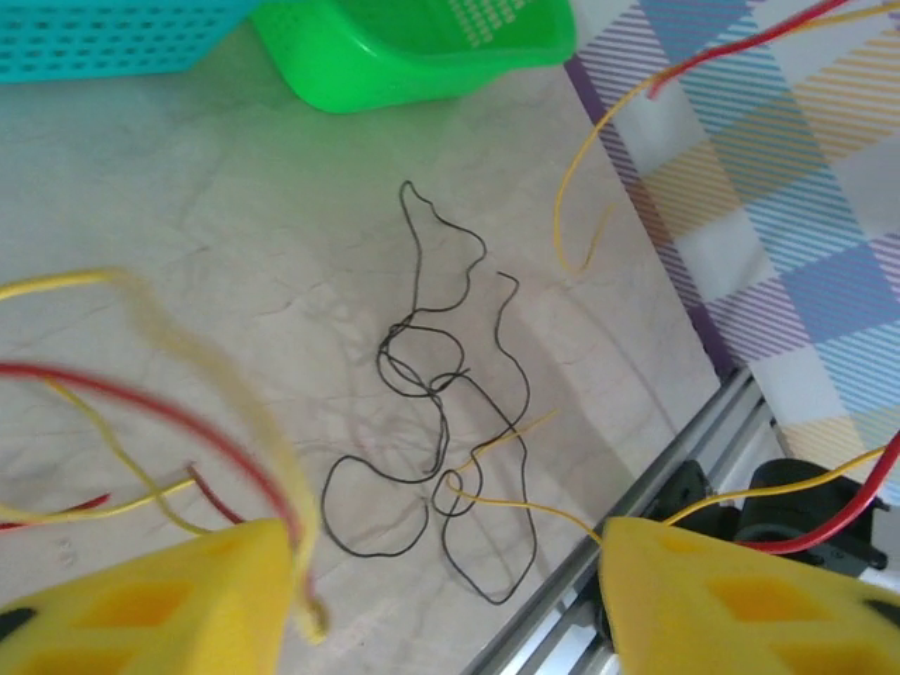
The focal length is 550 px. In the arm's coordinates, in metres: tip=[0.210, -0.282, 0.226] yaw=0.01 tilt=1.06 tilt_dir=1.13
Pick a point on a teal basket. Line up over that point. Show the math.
Teal basket: at (63, 41)
Spot straight below the gripper: (157, 581)
Offset right in the picture ~ -0.094 m
Offset up in the picture ~ 0.211 m
Picture right, in the arm's axes = (cos(yaw), sin(yaw)) = (cos(0.01), sin(0.01)) = (1.000, 0.010)
Picture up, in the arm's axes = (-sin(yaw), cos(yaw)) = (-0.010, 1.000)
Move = offset right * picture right + offset up * picture up = -0.094 * (1.000, 0.010) + 0.211 * (-0.010, 1.000) = (-0.096, 0.210) m
Target = tip + move = (0.210, -0.282) + (-0.096, 0.210) = (0.114, -0.072) m
Length of the move = sqrt((-0.096)**2 + 0.210**2) = 0.231 m
Lined up before moving (within 0.02 m)? 0.231 >= 0.02, so no
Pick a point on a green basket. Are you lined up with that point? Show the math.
Green basket: at (348, 55)
Spot straight below the gripper: (157, 581)
Offset right in the picture ~ 0.026 m
Offset up in the picture ~ 0.266 m
Picture right, in the arm's axes = (cos(yaw), sin(yaw)) = (cos(0.01), sin(0.01)) = (1.000, 0.010)
Picture up, in the arm's axes = (-sin(yaw), cos(yaw)) = (-0.010, 1.000)
Move = offset right * picture right + offset up * picture up = 0.026 * (1.000, 0.010) + 0.266 * (-0.010, 1.000) = (0.023, 0.266) m
Target = tip + move = (0.210, -0.282) + (0.023, 0.266) = (0.233, -0.016) m
Length of the move = sqrt(0.023**2 + 0.266**2) = 0.267 m
Lined up (within 0.02 m)? 0.267 >= 0.02, so no
